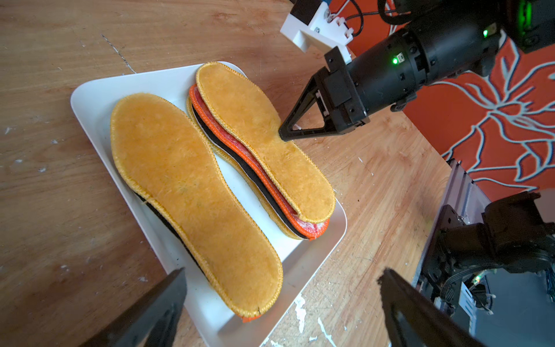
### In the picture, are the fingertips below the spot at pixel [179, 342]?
no

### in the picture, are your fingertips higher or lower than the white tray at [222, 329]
higher

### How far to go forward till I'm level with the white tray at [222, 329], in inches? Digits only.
1.3

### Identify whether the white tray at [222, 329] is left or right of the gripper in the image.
left

